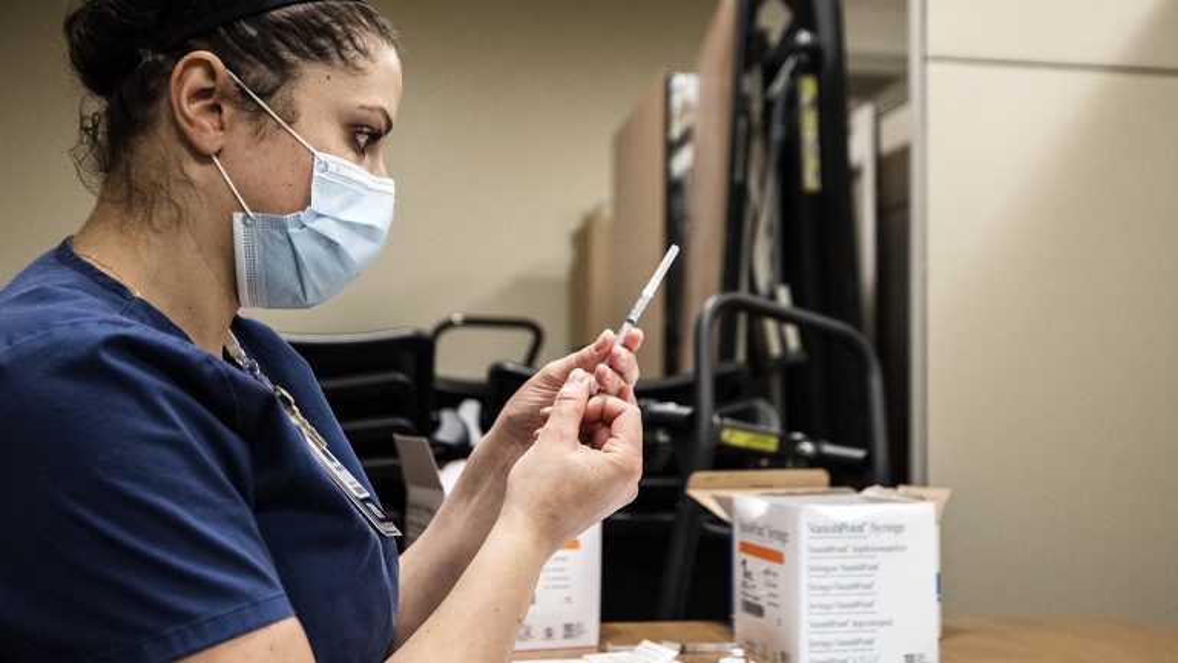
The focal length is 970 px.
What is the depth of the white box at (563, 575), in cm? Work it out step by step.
Edges: (394, 436), (595, 645)
Actual size ≈ 34.8 cm
Apparent size = √((595 - 394)² + (645 - 436)²) = 290 px
Distance from the camera = focal length · actual size / apparent size = 970 · 34.8 / 290 = 116.4 cm
